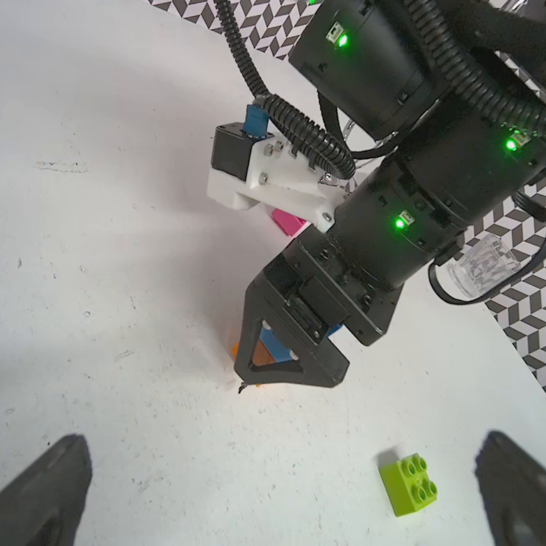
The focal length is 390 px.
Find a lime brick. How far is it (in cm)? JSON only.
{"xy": [407, 482], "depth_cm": 29.6}
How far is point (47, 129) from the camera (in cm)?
30.3
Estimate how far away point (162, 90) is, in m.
0.431
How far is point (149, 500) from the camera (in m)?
0.206
